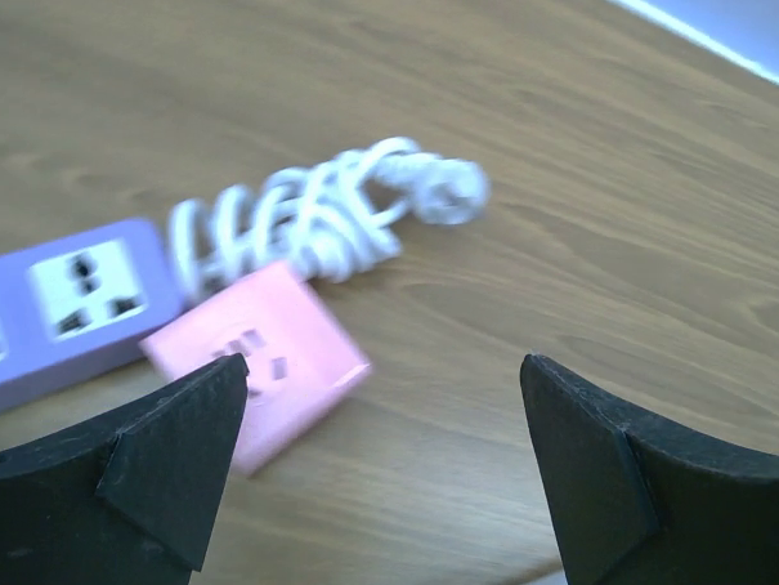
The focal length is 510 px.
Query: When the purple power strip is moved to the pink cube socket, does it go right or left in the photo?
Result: right
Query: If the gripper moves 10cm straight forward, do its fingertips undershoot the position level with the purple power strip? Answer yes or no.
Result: No.
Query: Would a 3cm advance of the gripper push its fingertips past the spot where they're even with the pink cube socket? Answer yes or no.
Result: Yes.
